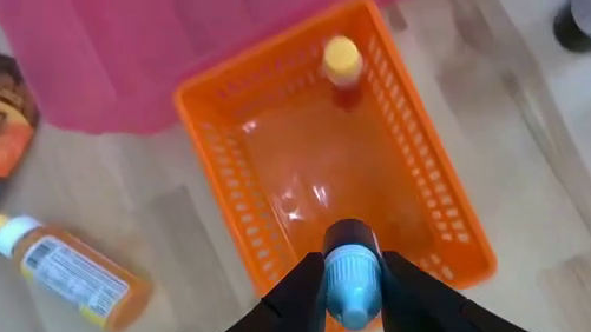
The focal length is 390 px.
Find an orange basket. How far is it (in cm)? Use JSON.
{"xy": [314, 163], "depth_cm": 24.4}
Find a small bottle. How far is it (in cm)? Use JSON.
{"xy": [59, 263], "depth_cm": 22.9}
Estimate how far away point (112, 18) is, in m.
0.261
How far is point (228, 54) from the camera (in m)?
0.193
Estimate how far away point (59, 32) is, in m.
0.245
